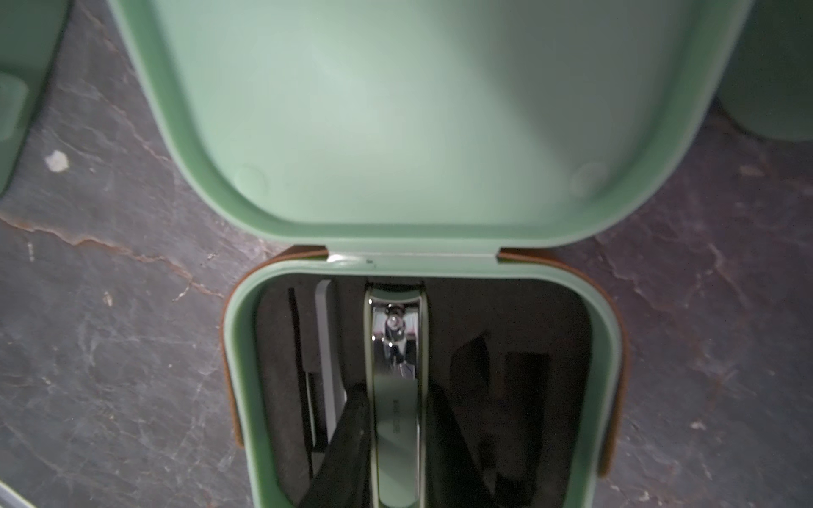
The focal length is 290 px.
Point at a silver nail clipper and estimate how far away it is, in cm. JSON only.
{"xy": [396, 313], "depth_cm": 7.8}
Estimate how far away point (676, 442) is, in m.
0.094
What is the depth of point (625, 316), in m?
0.085
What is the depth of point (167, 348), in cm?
10.2
